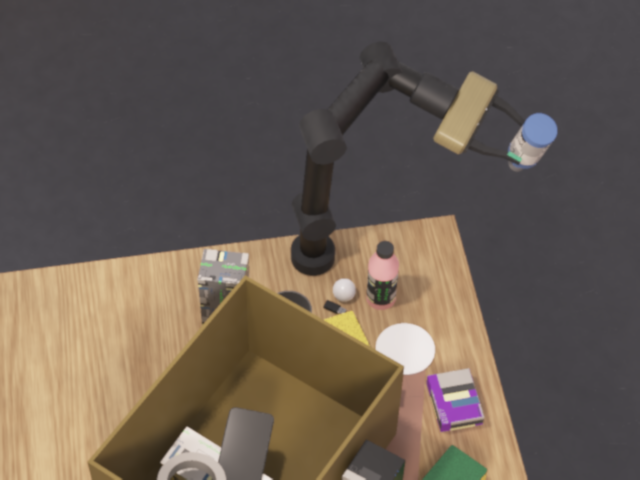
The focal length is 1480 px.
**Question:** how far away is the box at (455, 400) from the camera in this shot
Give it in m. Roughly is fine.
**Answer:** about 2.5 m

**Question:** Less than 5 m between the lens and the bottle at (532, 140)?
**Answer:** yes

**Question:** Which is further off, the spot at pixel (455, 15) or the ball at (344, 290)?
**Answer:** the spot at pixel (455, 15)

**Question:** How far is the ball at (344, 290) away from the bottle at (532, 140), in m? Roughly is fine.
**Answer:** about 0.4 m

